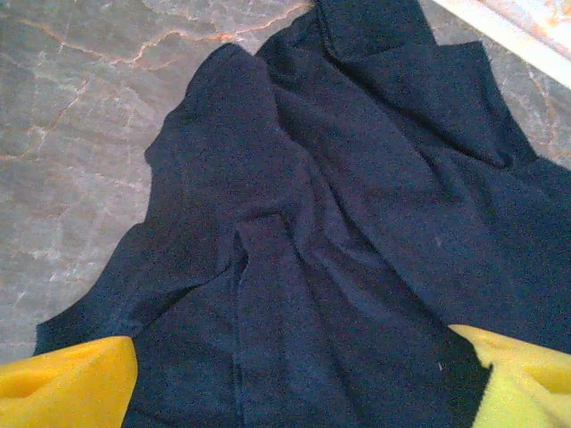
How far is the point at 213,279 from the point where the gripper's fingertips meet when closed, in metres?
0.145

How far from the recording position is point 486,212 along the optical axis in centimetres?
24.9

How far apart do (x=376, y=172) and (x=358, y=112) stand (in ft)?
0.141

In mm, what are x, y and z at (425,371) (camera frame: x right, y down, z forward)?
(100, 109, 242)

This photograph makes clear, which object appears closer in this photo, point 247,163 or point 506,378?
point 506,378

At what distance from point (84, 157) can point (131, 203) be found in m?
0.044

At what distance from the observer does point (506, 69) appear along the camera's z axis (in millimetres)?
269

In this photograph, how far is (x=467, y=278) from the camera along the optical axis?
243mm

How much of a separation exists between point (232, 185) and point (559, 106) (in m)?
0.261

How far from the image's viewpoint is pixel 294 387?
0.224m

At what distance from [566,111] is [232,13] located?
0.266m

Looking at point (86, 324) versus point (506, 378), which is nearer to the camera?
point (506, 378)

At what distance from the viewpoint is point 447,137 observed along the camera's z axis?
248 millimetres

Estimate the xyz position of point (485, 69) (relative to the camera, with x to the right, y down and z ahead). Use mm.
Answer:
(152, -107, 258)

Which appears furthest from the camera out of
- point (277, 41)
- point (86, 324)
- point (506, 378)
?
point (277, 41)

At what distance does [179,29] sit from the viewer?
0.246 meters

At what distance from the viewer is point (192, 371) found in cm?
21.9

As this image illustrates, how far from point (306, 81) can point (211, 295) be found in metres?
0.162

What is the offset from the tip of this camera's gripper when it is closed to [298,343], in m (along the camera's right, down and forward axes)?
(0.010, 0.049, 0.132)

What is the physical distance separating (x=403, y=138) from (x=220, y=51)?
5.55 inches

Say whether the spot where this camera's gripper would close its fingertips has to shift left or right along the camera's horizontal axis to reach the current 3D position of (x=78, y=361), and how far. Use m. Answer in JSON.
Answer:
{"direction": "left", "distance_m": 0.045}

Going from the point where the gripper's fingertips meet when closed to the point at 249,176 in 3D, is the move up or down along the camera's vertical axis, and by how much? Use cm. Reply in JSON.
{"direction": "up", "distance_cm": 6.1}

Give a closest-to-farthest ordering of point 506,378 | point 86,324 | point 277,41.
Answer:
point 506,378 < point 86,324 < point 277,41

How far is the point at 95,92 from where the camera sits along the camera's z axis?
9.34 inches

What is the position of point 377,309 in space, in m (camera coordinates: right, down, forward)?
(0.067, 0.065, 0.241)

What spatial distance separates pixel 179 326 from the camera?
0.738ft
